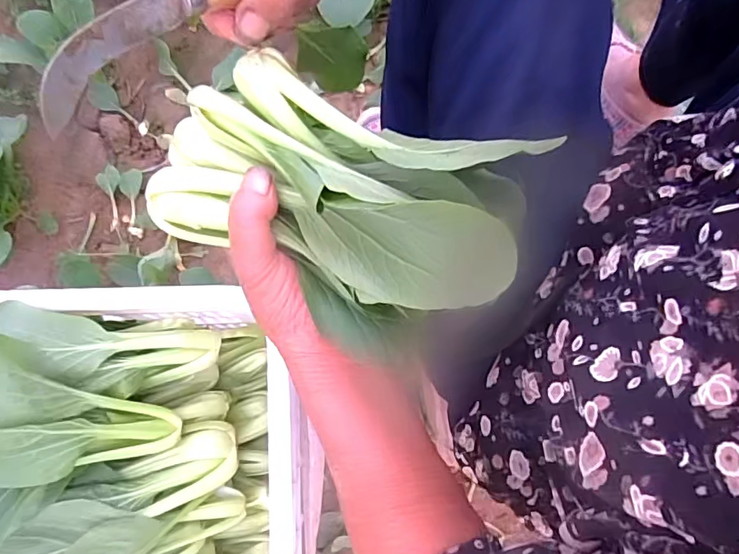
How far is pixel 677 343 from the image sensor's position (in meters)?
0.195

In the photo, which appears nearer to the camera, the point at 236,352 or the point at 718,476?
the point at 718,476

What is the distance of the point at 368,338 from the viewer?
0.312 metres

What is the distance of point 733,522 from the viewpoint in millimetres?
145

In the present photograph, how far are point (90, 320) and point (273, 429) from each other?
0.607 ft

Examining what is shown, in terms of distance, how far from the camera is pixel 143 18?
23.1 cm

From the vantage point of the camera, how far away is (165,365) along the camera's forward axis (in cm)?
39.3

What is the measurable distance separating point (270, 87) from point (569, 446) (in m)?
0.234

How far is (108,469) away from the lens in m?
0.378

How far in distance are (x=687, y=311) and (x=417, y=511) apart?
6.71 inches

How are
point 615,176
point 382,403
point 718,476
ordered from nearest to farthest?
point 718,476, point 382,403, point 615,176

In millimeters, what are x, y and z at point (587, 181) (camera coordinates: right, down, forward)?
(152, -67, 361)

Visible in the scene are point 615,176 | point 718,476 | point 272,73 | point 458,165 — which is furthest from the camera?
point 615,176

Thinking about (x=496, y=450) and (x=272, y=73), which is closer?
(x=272, y=73)

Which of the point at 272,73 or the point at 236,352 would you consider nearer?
the point at 272,73

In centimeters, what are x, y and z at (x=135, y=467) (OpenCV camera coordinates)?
(-18.0, 14.6, 38.5)

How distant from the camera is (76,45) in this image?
0.689ft

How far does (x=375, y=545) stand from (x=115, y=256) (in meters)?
0.564

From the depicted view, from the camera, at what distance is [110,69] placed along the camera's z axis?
78.9 centimetres

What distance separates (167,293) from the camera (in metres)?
0.394

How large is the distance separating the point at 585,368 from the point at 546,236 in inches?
5.87

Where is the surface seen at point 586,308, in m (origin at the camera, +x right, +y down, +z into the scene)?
(0.113, 0.017, 0.271)

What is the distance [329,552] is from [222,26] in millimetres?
613
